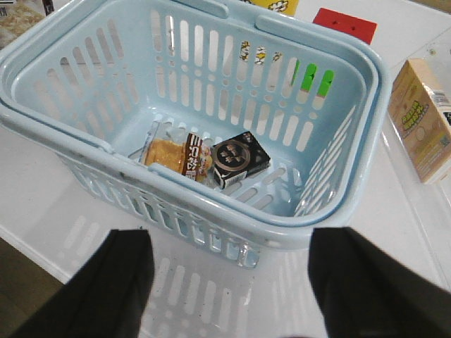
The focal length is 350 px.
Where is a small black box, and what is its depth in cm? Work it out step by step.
Position in the image: (240, 156)
Endpoints: (228, 139), (246, 176)
Size in the image = sqrt((246 - 228)^2 + (176 - 139)^2) = 41 px
True size: about 5.4 cm
Depth = focal length * true size / size in the image = 350 * 5.4 / 41 = 46.1 cm
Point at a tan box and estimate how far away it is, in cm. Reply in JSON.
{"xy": [418, 107], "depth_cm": 46.2}
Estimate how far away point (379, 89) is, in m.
0.302
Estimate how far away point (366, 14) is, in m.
0.689
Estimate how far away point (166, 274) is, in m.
0.386
